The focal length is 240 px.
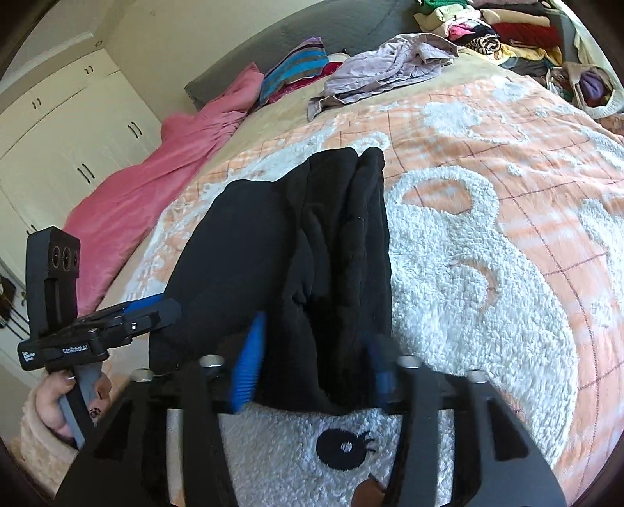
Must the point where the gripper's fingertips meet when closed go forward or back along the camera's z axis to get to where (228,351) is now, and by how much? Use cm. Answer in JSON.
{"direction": "back", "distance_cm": 4.5}

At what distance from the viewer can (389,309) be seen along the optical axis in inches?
4.96

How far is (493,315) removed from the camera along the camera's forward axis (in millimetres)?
101

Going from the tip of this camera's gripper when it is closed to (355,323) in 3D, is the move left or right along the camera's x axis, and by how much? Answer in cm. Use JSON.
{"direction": "right", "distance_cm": 2.1}

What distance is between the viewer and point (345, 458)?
92mm

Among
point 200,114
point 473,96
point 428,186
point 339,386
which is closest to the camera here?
point 339,386

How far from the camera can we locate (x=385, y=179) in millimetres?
234

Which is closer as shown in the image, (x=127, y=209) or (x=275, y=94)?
(x=127, y=209)

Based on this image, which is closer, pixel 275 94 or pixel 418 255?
pixel 418 255

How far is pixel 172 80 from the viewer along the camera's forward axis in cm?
170.5

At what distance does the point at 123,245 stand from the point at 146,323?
0.73 metres

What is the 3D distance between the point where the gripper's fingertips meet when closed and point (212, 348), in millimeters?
66

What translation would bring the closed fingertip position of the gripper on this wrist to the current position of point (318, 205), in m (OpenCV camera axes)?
(0.004, -0.070, 0.027)

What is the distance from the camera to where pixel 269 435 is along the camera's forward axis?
4.66 inches

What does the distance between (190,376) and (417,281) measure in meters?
0.14

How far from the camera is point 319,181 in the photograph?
177mm

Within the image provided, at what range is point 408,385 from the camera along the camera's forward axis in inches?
2.56

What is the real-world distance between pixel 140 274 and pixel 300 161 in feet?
1.34

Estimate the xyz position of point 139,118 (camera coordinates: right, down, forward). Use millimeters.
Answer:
(-1963, -1585, 1879)

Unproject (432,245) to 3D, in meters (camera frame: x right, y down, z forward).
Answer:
(0.089, -0.008, 0.159)

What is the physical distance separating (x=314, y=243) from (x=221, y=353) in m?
0.08

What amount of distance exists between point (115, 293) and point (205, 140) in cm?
80.6

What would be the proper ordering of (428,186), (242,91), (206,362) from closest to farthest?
1. (206,362)
2. (428,186)
3. (242,91)

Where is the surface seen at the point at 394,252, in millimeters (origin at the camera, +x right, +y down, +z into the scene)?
(63, -3, 170)

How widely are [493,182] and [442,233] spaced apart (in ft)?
0.25

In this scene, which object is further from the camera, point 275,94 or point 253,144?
point 275,94

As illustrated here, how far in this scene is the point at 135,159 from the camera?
6.189ft
